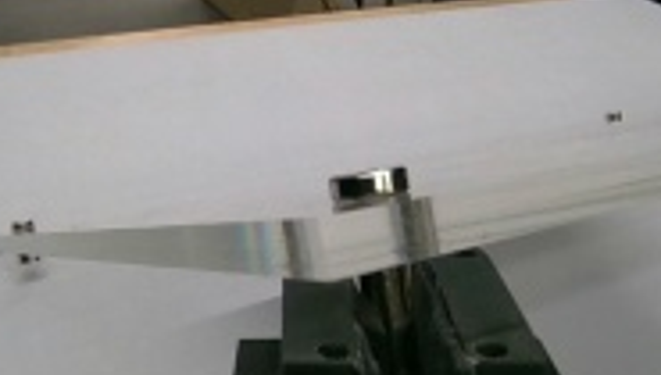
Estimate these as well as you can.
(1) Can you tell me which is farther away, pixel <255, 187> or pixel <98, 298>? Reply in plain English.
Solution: Depth comparison of pixel <255, 187> and pixel <98, 298>: the farther is pixel <255, 187>.
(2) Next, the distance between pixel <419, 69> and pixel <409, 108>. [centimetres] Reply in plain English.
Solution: In the real scene, pixel <419, 69> and pixel <409, 108> are separated by 5.5 cm, point to point.
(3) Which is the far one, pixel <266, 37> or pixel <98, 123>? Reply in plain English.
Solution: Between pixel <98, 123> and pixel <266, 37>, the one that lies farther from the camera is pixel <266, 37>.
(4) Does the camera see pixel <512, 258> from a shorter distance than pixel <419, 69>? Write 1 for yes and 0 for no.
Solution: 1
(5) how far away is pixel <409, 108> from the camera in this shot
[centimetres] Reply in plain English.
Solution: Pixel <409, 108> sits 41.7 cm from the camera.
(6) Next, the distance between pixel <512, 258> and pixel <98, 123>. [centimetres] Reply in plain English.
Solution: Between pixel <512, 258> and pixel <98, 123>, the distance is 19.5 cm.
